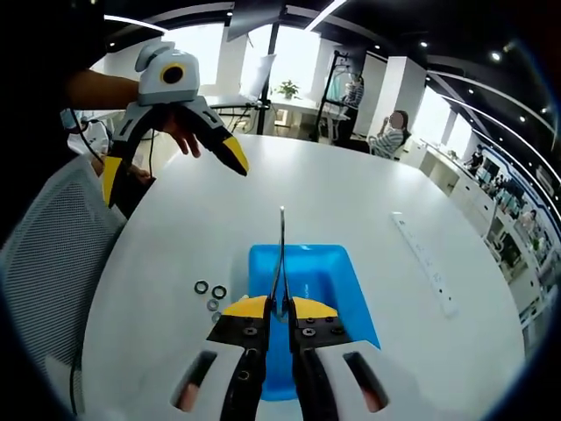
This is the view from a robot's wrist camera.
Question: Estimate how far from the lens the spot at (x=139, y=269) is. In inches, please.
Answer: 7.8 inches.

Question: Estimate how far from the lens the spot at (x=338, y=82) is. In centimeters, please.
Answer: 142.9 centimeters.

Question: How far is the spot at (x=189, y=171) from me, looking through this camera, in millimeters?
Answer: 411 millimeters.

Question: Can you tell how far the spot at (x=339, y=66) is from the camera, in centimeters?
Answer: 135.4 centimeters.

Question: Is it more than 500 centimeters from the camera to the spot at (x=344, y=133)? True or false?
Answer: False.

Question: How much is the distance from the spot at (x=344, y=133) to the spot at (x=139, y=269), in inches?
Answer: 101.4 inches.

